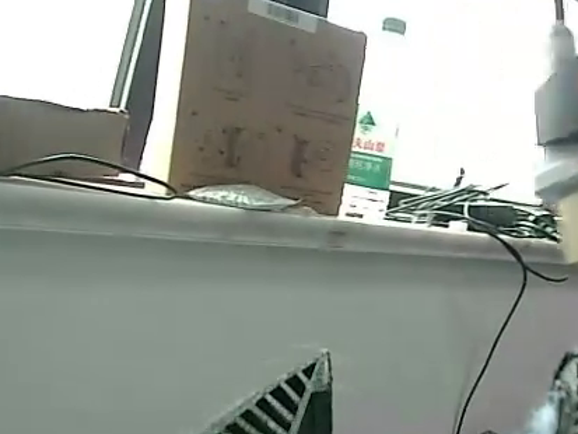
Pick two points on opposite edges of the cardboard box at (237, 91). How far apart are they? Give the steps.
Physical size ≈ 18.9 cm
Edge pixels: (158, 77), (356, 112)
Size in pixels = √((356 - 158)² + (112 - 77)²) = 201 px
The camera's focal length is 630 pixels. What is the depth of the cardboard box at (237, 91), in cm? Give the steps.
Distance = focal length · physical size / size in pixels = 630 · 18.9 / 201 = 59.2 cm
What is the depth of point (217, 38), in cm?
55.1
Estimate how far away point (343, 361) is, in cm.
65.3
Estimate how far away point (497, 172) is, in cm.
129.0
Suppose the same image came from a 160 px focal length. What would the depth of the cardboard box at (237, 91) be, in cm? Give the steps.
Distance = focal length · physical size / size in pixels = 160 · 18.9 / 201 = 15.0 cm
